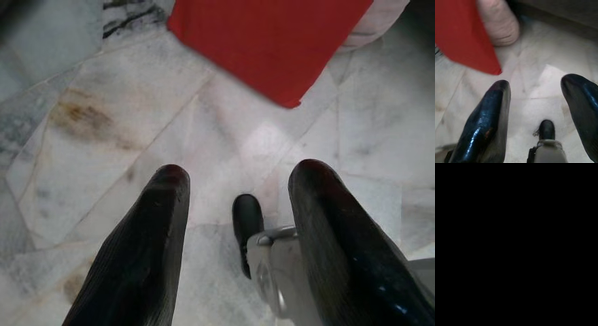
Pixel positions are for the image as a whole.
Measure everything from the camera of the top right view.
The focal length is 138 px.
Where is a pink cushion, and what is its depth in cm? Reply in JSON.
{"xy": [498, 23], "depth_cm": 51.5}
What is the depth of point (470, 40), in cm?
48.9
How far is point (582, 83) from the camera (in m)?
0.075
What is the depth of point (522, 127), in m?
0.667
